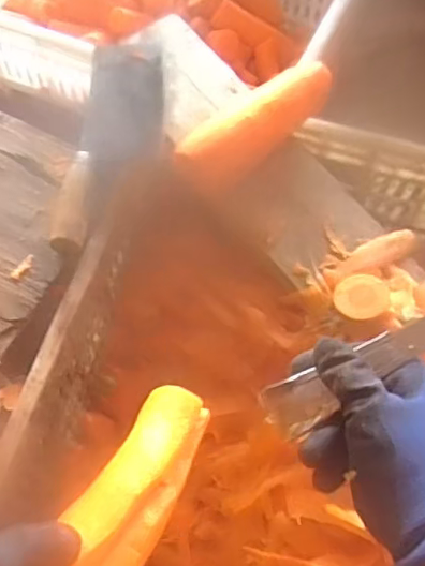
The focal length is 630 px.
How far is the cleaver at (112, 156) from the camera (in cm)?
60.9
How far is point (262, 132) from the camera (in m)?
0.553
